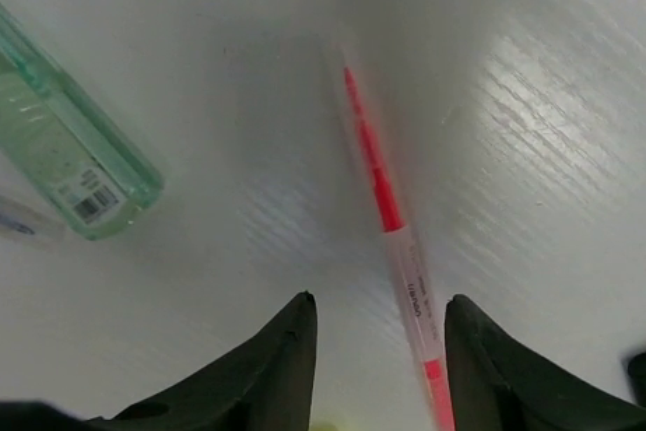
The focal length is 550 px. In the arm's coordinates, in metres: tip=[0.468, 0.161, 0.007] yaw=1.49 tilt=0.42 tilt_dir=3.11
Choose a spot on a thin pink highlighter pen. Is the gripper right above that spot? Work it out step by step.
Thin pink highlighter pen: pixel (422, 323)
Where the gripper would land: (382, 261)
Gap right in the picture ≈ 0.013 m
Gap up in the picture ≈ -0.021 m
Picture right, in the arm's axes = (cos(yaw), sin(yaw)) = (cos(1.49), sin(1.49)) = (0.081, 0.997)
Picture up, in the arm's axes = (-sin(yaw), cos(yaw)) = (-0.997, 0.081)
Move = gap right × picture right + gap up × picture up = 0.013 × (0.081, 0.997) + (-0.021) × (-0.997, 0.081) = (0.022, 0.011) m
Target = tip + move = (0.468, 0.161) + (0.022, 0.011) = (0.490, 0.172) m
Distance to move = √(0.022² + 0.011²) = 0.025 m
Lined up (within 0.02 m)? 0.025 ≥ 0.02, so no
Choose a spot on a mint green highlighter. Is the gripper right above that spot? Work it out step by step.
Mint green highlighter: pixel (14, 93)
Where the gripper would land: (382, 261)
Gap right in the picture ≈ -0.093 m
Gap up in the picture ≈ 0.055 m
Picture right, in the arm's axes = (cos(yaw), sin(yaw)) = (cos(1.49), sin(1.49)) = (0.081, 0.997)
Picture up, in the arm's axes = (-sin(yaw), cos(yaw)) = (-0.997, 0.081)
Move = gap right × picture right + gap up × picture up = -0.093 × (0.081, 0.997) + 0.055 × (-0.997, 0.081) = (-0.062, -0.088) m
Target = tip + move = (0.468, 0.161) + (-0.062, -0.088) = (0.406, 0.073) m
Distance to move = √((-0.062)² + (-0.088)²) = 0.108 m
Lined up (within 0.02 m)? 0.108 ≥ 0.02, so no
